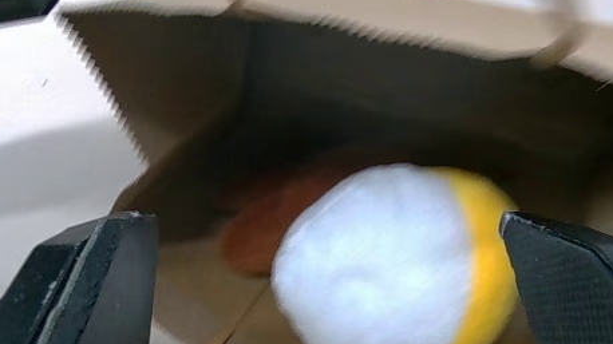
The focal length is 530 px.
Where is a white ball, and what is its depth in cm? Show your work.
Pixel: (372, 268)
Edge pixels: (273, 268), (470, 268)
Apparent span = 470 - 273 = 197 px
Physical span ≈ 5.9 cm
Distance = focal length · physical span / apparent span = 530 · 5.9 / 197 = 15.9 cm
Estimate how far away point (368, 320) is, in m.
0.154
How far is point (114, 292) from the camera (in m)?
0.072
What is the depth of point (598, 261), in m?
0.071
